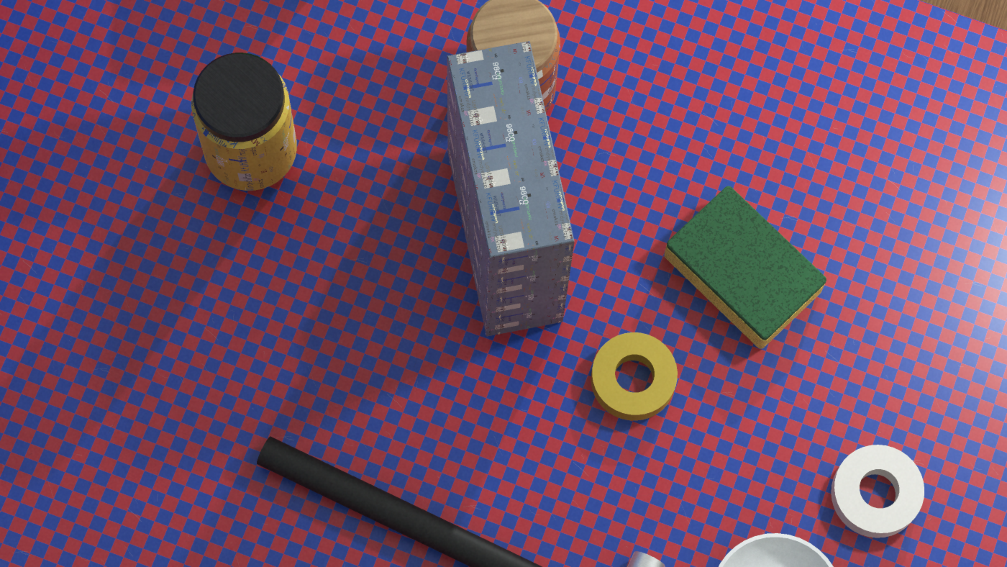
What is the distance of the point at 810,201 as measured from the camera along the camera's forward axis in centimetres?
209.6

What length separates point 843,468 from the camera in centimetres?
201.0

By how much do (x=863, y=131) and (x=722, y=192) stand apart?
0.474 ft

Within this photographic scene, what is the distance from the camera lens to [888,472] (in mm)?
2012

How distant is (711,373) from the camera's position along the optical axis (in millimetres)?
2051

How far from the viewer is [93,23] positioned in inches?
83.91

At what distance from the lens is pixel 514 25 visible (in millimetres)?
2006

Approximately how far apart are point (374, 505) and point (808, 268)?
40.0 cm

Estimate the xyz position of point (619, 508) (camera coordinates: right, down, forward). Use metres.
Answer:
(0.093, 0.180, 2.017)

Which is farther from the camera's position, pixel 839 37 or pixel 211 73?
pixel 839 37

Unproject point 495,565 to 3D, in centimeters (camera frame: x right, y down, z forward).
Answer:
(-0.6, 22.1, 197.7)

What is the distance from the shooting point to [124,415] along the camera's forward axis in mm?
2032

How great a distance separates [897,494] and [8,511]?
27.93 inches

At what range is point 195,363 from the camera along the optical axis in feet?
6.711

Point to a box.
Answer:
[508,188]

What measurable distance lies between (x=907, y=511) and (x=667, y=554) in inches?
7.62

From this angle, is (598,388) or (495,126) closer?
(495,126)
